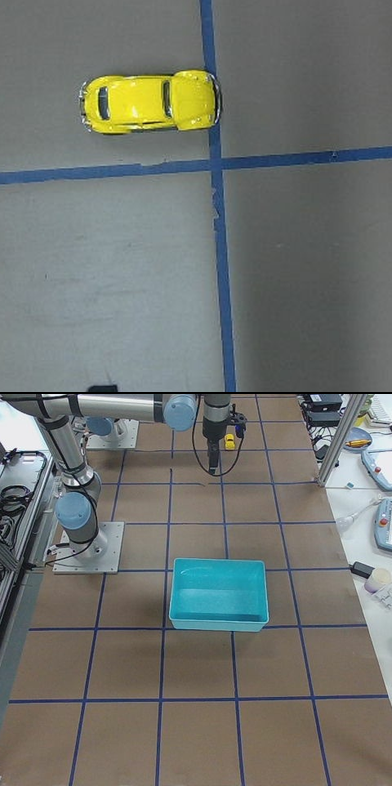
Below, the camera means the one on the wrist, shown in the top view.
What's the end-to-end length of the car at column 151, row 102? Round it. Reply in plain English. Measured end to end, the car at column 151, row 102 is approximately 11 cm.
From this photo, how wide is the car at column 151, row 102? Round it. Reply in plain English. A grasp on the car at column 151, row 102 requires a jaw opening of about 4 cm.
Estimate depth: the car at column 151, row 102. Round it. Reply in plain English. The camera is separated from the car at column 151, row 102 by 44 cm.
